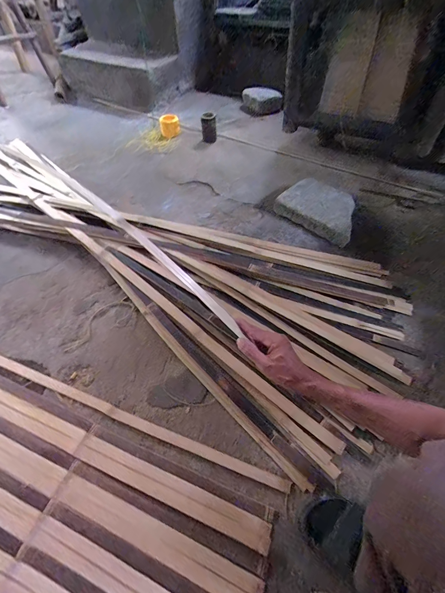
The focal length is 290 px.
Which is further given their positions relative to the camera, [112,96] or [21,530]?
[112,96]

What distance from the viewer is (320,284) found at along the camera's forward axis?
2.759 feet

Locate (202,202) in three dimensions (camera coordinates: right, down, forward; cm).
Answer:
(-7.7, -36.8, 113.2)

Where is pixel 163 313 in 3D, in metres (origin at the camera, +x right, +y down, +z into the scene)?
(-0.161, 0.047, 0.780)

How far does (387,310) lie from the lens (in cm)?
79.8

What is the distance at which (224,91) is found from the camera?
1815mm

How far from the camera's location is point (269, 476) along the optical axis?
0.58 metres

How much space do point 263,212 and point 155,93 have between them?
113.6cm

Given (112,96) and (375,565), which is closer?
(375,565)

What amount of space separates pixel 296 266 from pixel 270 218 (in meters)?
0.28

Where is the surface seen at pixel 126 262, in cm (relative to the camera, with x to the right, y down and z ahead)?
(-29.1, -10.1, 86.9)

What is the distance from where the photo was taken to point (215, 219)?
108.1 cm

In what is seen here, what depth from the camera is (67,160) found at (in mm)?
1361

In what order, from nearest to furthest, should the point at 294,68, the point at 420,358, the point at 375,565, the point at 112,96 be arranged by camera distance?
the point at 375,565 → the point at 420,358 → the point at 294,68 → the point at 112,96

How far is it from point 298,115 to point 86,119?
3.835 ft

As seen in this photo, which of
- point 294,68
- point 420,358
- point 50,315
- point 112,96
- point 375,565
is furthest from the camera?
point 112,96

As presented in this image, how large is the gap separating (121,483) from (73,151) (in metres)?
1.47

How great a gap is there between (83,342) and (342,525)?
2.334 feet

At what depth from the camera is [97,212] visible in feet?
3.33

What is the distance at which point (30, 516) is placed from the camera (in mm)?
543

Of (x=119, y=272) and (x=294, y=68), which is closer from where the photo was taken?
(x=119, y=272)

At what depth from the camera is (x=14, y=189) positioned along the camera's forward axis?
1110 millimetres

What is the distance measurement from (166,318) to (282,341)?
1.303ft
